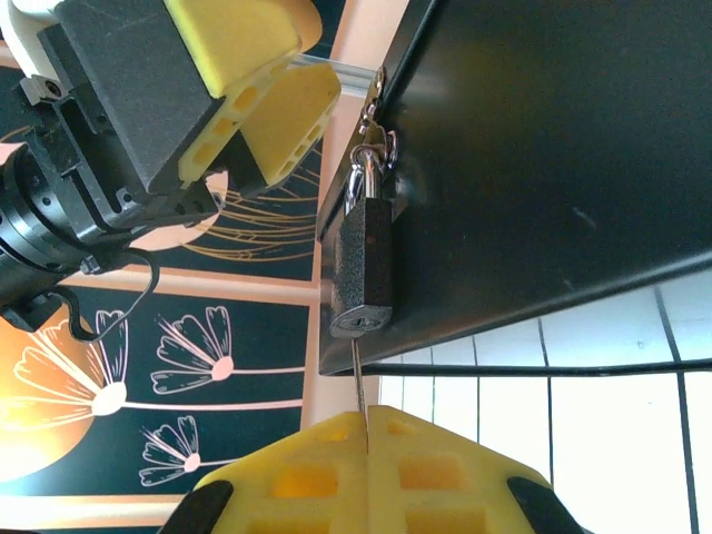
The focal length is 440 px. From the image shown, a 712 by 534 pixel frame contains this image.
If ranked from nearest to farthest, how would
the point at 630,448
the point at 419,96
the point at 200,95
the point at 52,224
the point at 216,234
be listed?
the point at 419,96 → the point at 200,95 → the point at 52,224 → the point at 630,448 → the point at 216,234

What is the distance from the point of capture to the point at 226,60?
0.129 metres

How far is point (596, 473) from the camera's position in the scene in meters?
0.260

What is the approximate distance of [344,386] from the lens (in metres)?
0.748

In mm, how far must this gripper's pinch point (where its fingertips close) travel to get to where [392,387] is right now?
559

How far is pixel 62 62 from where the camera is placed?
137 mm

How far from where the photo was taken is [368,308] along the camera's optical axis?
0.102 m

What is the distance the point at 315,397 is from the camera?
0.736 m

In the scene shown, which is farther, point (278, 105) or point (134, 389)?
point (134, 389)

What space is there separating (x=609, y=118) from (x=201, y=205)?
17.5 cm

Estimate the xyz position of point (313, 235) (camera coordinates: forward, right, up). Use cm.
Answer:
(78.4, -7.6, 6.5)

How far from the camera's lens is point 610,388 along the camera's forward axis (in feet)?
0.844

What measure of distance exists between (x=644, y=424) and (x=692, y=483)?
3.3 centimetres

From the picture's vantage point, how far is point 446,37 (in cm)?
9.2

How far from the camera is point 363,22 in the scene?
0.719m

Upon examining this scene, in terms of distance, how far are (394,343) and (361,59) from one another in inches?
32.12

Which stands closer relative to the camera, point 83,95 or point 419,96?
point 419,96

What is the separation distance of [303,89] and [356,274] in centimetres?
14.4

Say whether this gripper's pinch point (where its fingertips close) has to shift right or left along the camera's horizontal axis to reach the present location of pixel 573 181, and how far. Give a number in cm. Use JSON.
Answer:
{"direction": "right", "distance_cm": 2.6}

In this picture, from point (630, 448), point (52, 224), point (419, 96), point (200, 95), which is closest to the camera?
point (419, 96)

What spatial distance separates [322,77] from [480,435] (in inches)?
12.83

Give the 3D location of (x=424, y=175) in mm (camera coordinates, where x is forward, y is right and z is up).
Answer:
(98, 15, 22)

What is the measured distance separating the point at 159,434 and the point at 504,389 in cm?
54.8

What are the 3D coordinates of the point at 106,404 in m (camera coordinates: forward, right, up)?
(0.662, -0.379, -0.202)

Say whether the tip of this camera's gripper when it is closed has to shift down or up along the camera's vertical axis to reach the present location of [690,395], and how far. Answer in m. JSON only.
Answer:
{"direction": "down", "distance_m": 0.025}

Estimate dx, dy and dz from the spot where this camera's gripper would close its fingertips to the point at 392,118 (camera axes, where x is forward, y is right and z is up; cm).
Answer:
(2.7, 0.8, 7.6)

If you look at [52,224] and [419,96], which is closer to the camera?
[419,96]
